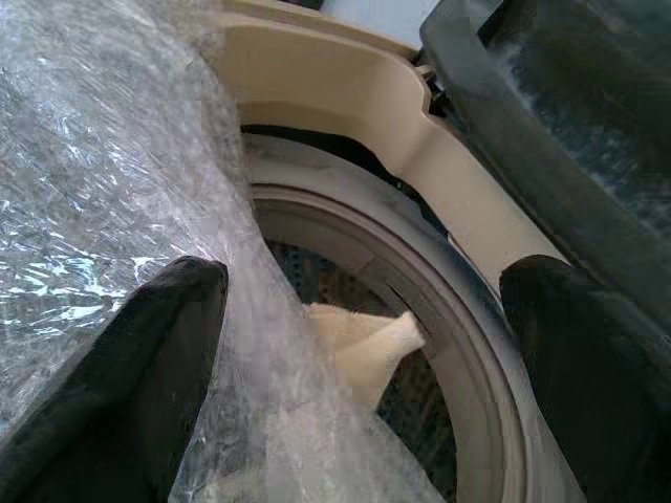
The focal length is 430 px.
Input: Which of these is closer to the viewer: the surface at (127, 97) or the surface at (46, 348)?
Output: The surface at (46, 348).
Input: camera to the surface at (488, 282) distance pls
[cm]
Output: 40.3 cm.
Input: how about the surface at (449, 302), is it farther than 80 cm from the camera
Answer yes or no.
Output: No.
